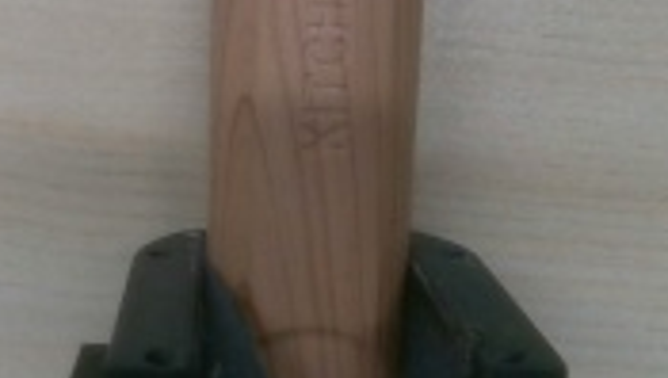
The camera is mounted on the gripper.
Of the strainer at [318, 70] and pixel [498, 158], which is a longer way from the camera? pixel [498, 158]
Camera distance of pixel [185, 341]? That's 7.4 cm.
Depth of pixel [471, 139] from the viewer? Looks like 11.7 cm.
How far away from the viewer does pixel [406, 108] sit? Estimated at 8.6 cm.
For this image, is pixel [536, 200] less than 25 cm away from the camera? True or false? True
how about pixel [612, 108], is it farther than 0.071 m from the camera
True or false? True
